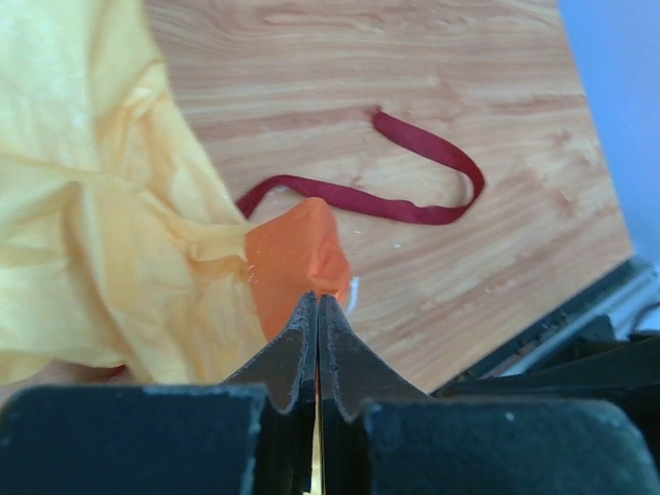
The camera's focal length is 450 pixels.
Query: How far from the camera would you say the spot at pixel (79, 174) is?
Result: The spot at pixel (79, 174) sits about 7.5 inches away.
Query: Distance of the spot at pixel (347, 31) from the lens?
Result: 16.8 inches, roughly.
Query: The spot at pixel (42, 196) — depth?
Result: The camera is 7.2 inches from the spot at pixel (42, 196).
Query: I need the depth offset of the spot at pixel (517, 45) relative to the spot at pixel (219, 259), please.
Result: About 14.3 inches further away.
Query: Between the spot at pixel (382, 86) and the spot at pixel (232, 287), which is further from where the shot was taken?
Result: the spot at pixel (382, 86)
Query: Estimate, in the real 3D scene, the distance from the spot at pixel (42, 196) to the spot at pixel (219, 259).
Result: About 3.5 inches.
